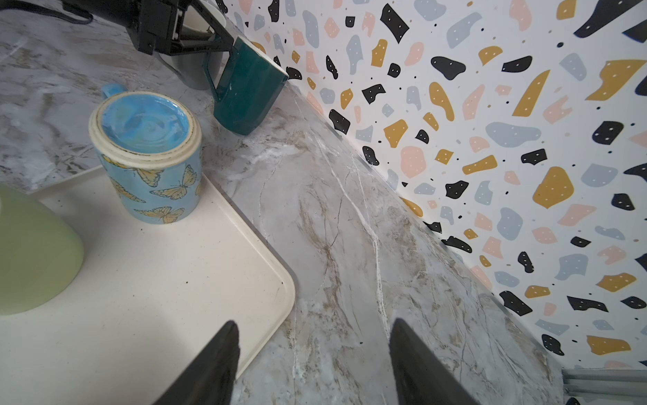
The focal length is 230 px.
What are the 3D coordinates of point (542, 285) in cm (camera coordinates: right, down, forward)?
(39.5, 14.0, 43.9)

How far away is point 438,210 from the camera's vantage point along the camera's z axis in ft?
1.60

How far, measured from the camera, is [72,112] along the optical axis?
0.948 ft

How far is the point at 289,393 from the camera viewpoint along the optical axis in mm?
254

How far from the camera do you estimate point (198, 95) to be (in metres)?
0.39

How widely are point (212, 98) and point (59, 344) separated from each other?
35.3cm

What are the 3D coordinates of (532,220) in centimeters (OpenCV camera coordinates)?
(34.6, 2.7, 40.0)

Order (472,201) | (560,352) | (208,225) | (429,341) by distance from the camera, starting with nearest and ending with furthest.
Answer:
(208,225) < (429,341) < (472,201) < (560,352)

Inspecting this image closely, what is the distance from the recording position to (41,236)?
17.3 cm

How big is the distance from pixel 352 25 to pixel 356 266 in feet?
1.28

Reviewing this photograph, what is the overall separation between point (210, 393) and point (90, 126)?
0.22m

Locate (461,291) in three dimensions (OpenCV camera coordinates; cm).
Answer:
(25.1, 15.2, 43.9)

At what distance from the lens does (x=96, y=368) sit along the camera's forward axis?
0.20m

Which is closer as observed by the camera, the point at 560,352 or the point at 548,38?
the point at 548,38

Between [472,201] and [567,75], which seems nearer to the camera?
[567,75]

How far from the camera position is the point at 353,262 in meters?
0.37

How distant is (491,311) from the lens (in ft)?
1.48

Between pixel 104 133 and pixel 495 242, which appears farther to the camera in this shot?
pixel 495 242

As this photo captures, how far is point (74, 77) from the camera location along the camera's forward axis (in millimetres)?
311

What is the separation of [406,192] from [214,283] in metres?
0.41

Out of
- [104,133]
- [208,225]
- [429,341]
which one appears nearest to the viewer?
[104,133]

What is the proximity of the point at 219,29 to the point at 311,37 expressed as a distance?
25.3 cm

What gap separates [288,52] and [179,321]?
0.51m
